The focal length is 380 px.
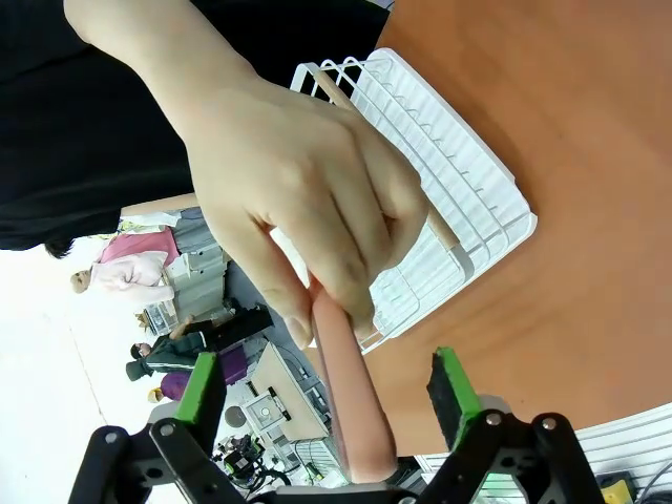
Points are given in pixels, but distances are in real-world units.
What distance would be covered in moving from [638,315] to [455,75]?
342mm

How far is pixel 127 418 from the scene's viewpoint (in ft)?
11.633

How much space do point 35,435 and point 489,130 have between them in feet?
15.580

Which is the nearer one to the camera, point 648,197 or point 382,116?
point 648,197

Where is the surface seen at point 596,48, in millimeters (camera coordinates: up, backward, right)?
(194, -252, 239)

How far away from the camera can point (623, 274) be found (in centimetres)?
31.6

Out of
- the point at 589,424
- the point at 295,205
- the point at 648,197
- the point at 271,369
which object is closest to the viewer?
the point at 295,205

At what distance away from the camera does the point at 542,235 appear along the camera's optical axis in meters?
0.389

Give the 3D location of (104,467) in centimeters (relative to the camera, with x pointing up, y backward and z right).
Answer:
(-5.4, -7.5, -6.1)

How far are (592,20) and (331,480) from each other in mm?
2135

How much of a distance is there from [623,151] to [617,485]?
542mm

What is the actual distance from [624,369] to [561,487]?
0.393 m

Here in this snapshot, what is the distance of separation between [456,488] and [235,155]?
17.2cm

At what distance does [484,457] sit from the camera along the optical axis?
8.2 cm

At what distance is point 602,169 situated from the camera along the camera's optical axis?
30.1cm

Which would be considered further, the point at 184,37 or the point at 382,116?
the point at 382,116

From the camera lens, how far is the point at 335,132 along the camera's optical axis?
18.2 cm

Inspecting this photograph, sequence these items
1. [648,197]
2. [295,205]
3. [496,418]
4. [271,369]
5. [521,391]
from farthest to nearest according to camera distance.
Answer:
1. [271,369]
2. [521,391]
3. [648,197]
4. [295,205]
5. [496,418]

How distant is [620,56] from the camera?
237mm

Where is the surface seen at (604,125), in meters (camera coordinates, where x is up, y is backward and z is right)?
(0.127, -0.281, 0.252)

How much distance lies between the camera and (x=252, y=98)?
7.40 inches

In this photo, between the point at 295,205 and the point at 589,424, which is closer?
the point at 295,205

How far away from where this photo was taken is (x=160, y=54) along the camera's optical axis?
191 millimetres
